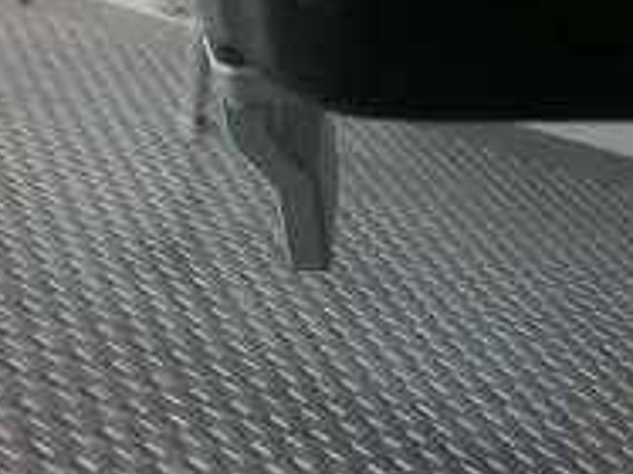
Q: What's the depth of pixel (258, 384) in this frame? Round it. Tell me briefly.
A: I'd estimate 20 inches.
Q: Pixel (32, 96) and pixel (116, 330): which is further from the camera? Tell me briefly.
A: The more distant is pixel (32, 96).
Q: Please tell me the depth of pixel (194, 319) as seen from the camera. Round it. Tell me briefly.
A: About 21 inches.
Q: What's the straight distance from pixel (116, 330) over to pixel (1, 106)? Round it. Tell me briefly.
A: Somewhere around 10 inches.
